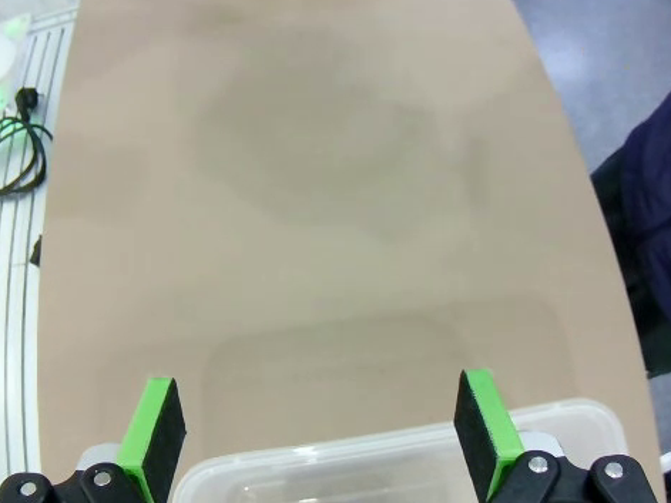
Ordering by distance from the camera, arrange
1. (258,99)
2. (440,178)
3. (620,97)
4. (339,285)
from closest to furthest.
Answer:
(339,285) → (440,178) → (258,99) → (620,97)

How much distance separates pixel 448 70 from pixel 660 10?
2044mm

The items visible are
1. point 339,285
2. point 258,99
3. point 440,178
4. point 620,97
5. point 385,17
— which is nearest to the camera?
point 339,285

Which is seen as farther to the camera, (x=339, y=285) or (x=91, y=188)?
(x=91, y=188)

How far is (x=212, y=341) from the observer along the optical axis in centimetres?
46.6

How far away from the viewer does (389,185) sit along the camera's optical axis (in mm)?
517

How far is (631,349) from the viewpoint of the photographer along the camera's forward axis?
44.8 cm

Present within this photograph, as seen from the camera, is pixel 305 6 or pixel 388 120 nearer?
pixel 388 120

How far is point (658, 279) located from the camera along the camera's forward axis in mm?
600

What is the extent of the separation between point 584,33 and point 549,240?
1711 mm

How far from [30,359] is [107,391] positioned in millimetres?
234

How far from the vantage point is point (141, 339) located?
1.532 feet

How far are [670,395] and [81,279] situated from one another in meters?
1.514

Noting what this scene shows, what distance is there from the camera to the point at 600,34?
5.787 feet

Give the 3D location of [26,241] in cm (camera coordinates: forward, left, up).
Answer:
(65.2, 44.0, 1.2)

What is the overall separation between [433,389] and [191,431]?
0.219m

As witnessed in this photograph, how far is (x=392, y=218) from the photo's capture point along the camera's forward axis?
0.504 meters

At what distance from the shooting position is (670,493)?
109.1cm

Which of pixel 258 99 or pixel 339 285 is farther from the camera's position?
pixel 258 99

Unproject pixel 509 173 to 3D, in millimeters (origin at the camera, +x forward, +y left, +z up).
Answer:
(519, -182, 81)

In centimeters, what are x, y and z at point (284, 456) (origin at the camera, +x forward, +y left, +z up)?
(33.6, 3.4, -14.0)

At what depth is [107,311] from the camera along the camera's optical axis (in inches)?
18.82

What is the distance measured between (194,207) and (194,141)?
8.0cm
